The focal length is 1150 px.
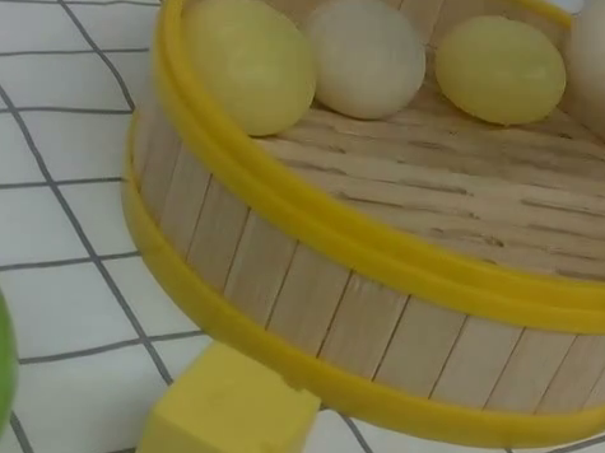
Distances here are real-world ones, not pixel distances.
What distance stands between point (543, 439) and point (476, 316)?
0.067m

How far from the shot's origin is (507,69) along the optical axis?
0.453m

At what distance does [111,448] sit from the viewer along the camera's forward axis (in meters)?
0.316

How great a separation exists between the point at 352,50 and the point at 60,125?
0.358 feet

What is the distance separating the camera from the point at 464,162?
17.20 inches

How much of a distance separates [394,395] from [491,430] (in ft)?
0.113

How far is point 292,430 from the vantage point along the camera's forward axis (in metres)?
0.293

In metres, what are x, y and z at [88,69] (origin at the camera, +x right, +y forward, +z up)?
(-0.083, 0.462, 0.061)

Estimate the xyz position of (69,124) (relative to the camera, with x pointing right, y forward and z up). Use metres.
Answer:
(-0.084, 0.430, 0.037)

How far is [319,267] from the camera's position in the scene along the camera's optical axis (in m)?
0.328

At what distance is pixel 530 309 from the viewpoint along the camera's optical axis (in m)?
0.318

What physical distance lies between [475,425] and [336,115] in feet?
0.461

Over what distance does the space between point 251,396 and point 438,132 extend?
0.183 metres

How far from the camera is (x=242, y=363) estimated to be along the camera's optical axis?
12.12 inches

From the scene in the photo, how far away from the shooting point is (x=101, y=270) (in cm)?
37.2

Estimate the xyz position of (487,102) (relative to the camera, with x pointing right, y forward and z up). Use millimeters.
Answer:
(73, 454, 49)

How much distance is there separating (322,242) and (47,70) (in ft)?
0.583

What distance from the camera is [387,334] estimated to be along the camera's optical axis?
33.0 centimetres
